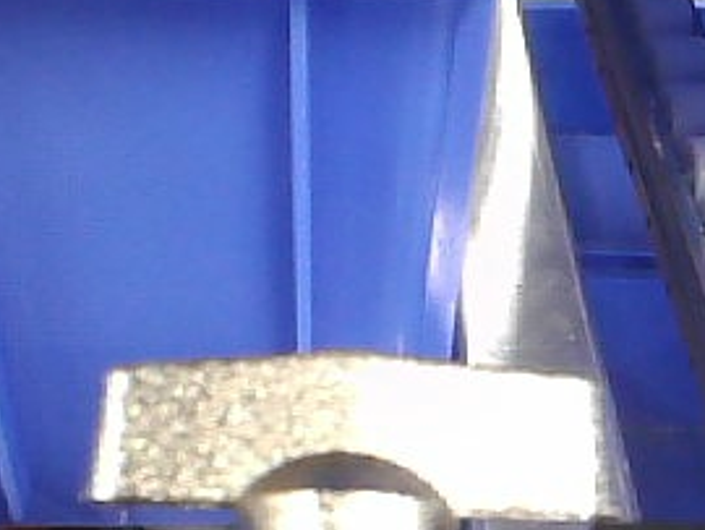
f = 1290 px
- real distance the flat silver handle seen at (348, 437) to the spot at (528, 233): 0.266 meters
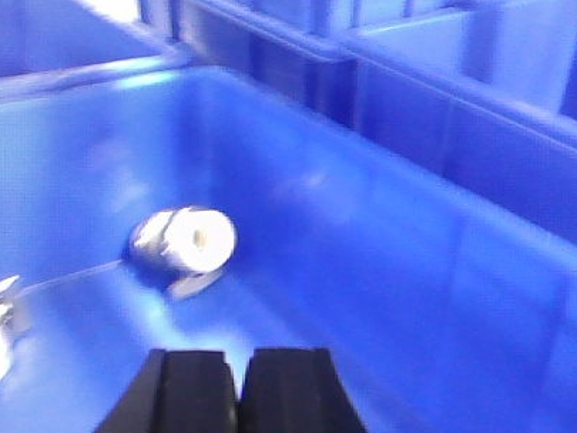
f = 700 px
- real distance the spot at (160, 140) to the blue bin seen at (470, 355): 0.284 meters
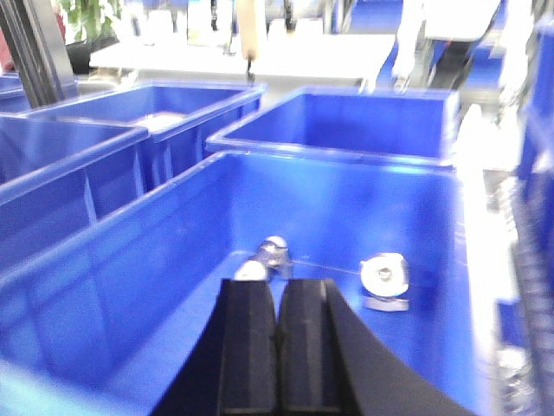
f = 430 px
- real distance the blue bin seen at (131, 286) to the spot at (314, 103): 0.735 meters
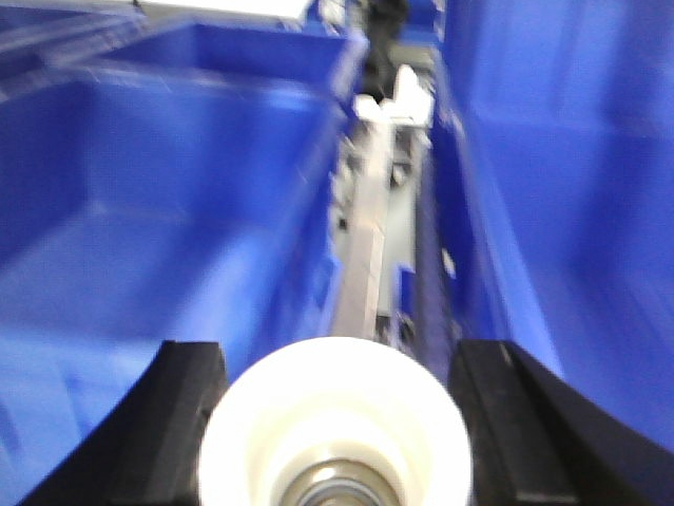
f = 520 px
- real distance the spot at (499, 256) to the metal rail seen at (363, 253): 0.321 meters
